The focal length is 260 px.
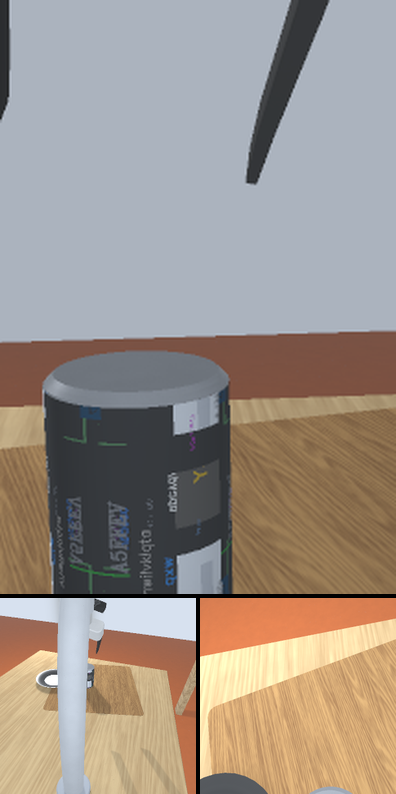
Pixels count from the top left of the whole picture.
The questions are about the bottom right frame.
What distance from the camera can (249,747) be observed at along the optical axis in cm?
42.0

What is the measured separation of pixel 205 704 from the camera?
489mm

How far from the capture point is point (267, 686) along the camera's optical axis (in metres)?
0.471

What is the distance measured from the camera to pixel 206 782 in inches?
15.48

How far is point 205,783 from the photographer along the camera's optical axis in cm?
39.3

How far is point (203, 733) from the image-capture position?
0.458 metres

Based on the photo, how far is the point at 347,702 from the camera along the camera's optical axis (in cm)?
41.1

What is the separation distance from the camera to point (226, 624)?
198.3 cm

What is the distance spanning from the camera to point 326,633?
1.619 ft

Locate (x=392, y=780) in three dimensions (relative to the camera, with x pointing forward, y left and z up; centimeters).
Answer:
(33.8, -12.4, -11.2)
